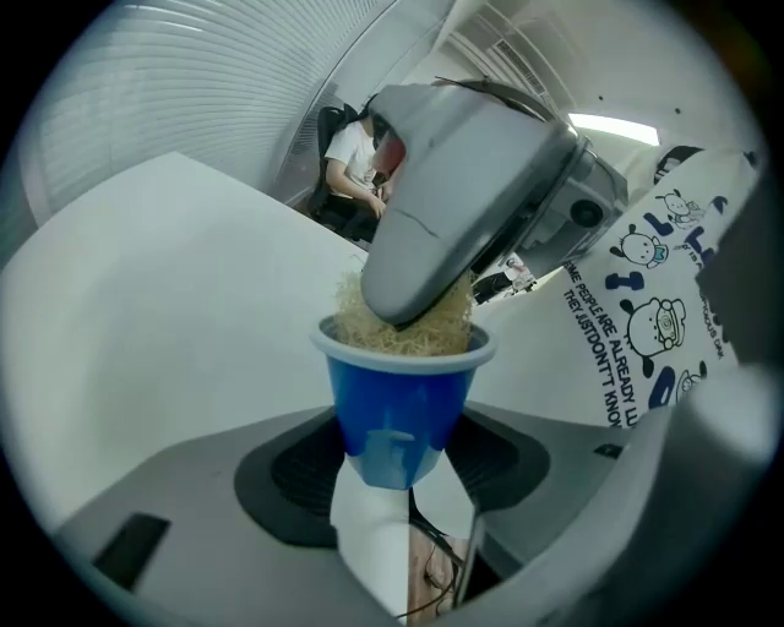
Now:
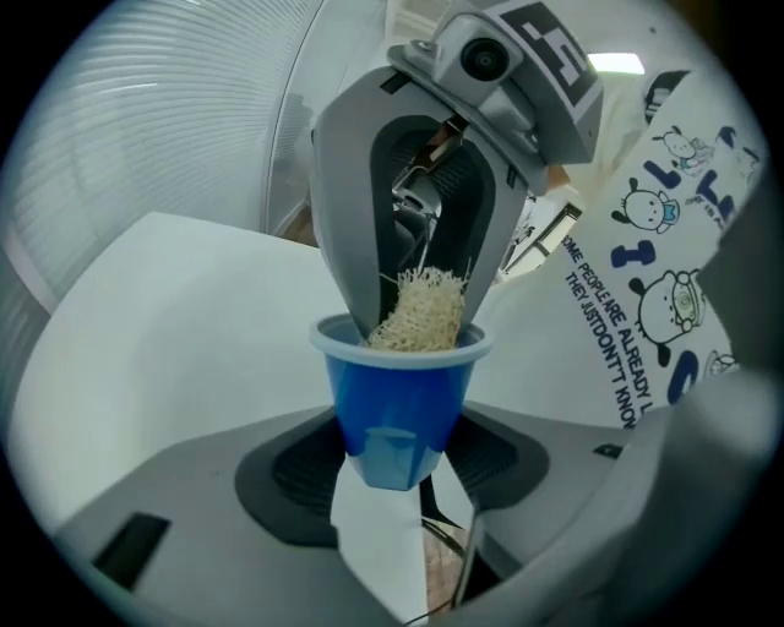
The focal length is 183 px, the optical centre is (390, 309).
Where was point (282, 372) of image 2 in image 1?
[284, 346]
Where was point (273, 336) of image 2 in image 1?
[280, 307]
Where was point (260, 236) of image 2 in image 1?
[278, 207]
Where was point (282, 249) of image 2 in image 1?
[298, 225]
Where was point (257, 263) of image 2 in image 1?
[272, 232]
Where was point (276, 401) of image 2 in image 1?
[274, 375]
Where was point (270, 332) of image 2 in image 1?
[277, 302]
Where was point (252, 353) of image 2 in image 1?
[255, 320]
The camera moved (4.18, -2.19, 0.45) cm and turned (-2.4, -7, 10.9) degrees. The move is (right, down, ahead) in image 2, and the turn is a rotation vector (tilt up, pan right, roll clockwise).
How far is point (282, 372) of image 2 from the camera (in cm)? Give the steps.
In image 1: (284, 346)
Lens distortion: too large to triangulate
Estimated depth ≈ 18.3 cm
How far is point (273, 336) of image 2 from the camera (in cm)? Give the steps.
In image 1: (280, 307)
Lens distortion: too large to triangulate
Estimated depth ≈ 20.2 cm
